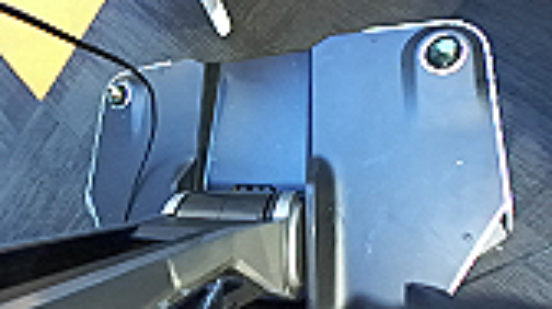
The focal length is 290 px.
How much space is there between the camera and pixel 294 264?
1.080ft

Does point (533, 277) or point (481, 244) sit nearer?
point (481, 244)

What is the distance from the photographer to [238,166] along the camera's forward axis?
1.489 feet

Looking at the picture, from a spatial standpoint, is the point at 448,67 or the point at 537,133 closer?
the point at 448,67

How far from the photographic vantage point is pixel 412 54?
378 mm

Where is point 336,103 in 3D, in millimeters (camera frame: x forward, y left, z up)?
(398, -95, 74)

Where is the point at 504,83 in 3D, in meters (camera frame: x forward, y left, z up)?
(0.547, -0.454, 0.141)

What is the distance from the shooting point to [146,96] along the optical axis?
0.520 meters

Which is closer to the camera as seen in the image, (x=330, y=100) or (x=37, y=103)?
(x=330, y=100)

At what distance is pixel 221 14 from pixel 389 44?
1.634ft

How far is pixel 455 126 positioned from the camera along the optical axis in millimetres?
346

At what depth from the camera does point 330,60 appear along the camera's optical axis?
0.409 metres

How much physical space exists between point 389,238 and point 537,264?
0.377 m

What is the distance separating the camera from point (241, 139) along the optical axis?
450mm

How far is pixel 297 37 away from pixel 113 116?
45.0cm

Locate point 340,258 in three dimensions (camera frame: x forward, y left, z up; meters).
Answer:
(0.362, -0.091, -0.128)

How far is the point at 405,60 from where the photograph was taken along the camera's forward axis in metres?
0.379

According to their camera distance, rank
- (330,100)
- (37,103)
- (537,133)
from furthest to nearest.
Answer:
1. (37,103)
2. (537,133)
3. (330,100)

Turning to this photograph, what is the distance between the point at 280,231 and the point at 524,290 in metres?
0.504

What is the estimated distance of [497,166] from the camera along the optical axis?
1.063 ft

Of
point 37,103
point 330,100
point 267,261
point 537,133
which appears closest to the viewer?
point 267,261

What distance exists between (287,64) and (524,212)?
1.667 feet

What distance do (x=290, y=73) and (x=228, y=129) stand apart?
0.129m
